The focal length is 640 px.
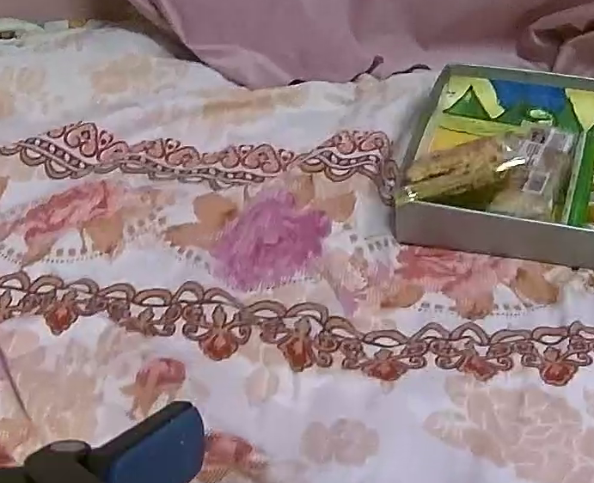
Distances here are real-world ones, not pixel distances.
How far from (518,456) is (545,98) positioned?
0.41 metres

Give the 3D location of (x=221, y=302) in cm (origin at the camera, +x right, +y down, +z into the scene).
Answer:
(-4.4, 3.4, 36.2)

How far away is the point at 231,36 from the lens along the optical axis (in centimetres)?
70.6

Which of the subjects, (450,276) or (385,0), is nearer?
(450,276)

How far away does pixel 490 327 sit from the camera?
1.149ft

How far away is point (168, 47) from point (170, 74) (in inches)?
3.00

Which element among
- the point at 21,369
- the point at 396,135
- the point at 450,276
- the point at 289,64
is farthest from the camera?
the point at 289,64

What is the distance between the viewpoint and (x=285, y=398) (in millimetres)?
304

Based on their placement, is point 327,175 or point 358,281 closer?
point 358,281

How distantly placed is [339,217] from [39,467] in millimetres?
341

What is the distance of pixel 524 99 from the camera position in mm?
580

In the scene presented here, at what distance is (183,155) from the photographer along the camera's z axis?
19.89 inches

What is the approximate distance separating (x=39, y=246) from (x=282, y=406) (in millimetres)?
214

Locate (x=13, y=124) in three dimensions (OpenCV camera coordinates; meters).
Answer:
(-0.272, -0.109, 0.555)

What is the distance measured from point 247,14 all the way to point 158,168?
0.33 meters

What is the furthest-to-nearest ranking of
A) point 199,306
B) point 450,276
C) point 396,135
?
point 396,135, point 450,276, point 199,306

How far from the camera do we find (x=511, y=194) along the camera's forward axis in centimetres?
41.2

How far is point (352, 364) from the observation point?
0.33m

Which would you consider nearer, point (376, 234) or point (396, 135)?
point (376, 234)

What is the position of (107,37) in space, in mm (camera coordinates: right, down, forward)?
(-233, -241, 716)

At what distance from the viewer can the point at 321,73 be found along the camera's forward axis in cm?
75.9

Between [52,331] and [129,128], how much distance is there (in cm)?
23.5

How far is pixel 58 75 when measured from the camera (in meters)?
0.63
